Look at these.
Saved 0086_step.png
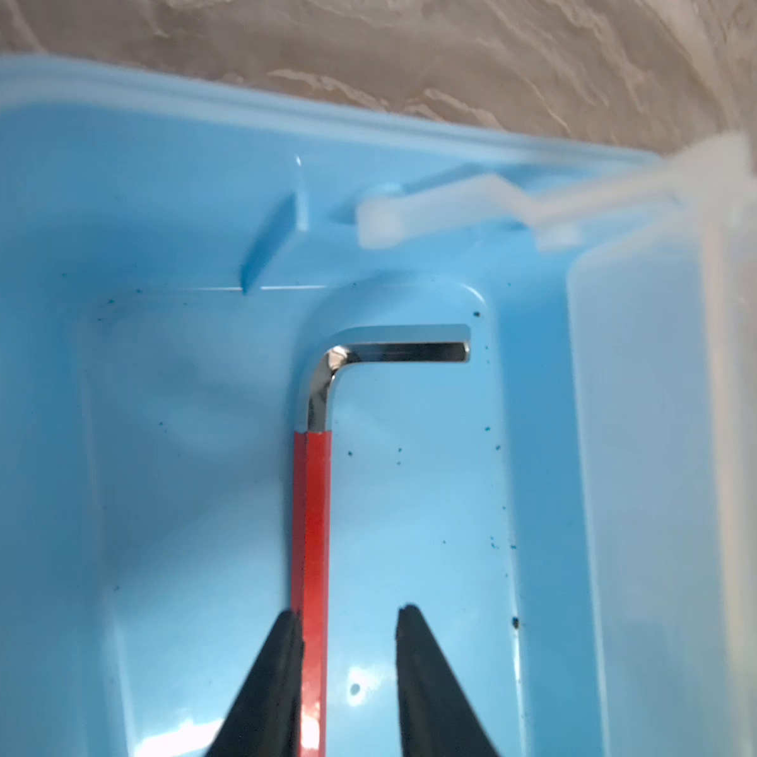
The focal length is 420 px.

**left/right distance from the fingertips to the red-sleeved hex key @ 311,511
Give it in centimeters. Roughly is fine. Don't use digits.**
Left by one centimetre.

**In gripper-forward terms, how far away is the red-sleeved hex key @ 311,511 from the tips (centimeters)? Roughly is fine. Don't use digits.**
Four centimetres.

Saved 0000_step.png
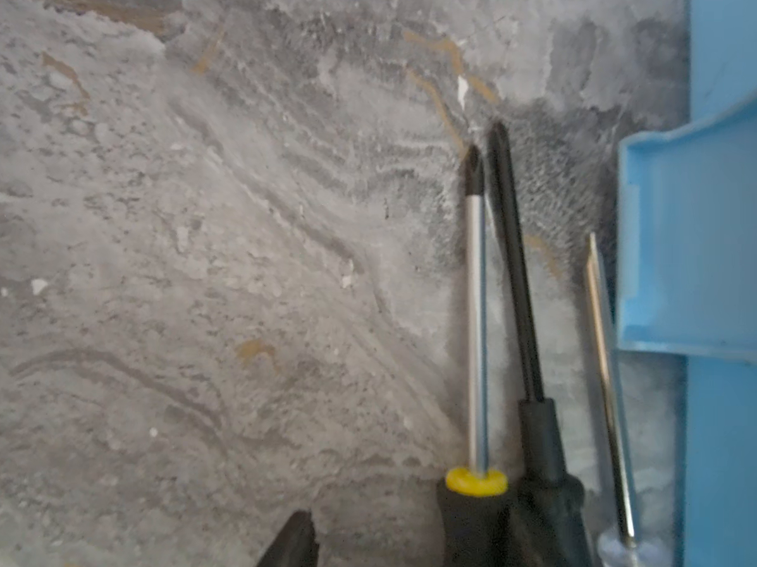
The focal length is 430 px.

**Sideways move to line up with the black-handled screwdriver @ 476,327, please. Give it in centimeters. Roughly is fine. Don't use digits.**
Right by two centimetres.

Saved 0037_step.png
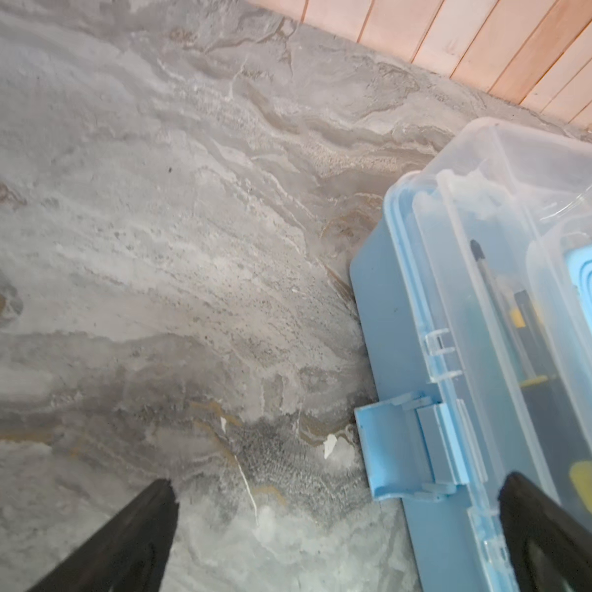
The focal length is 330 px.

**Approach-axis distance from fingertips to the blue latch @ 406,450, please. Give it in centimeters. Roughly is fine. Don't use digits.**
Six centimetres.

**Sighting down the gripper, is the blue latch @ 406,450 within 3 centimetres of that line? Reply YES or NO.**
NO.

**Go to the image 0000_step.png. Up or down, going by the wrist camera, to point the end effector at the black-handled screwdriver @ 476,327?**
Up.

